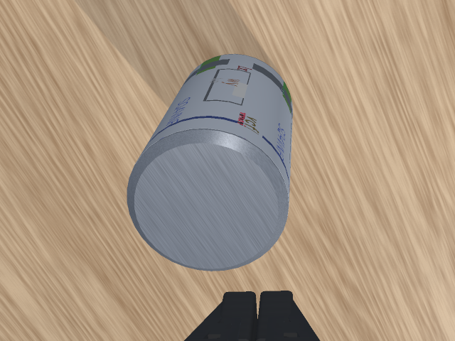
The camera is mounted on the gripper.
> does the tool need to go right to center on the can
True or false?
false
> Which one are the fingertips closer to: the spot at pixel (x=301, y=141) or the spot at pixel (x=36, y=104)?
the spot at pixel (x=301, y=141)
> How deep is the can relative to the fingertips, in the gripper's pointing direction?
11.4cm
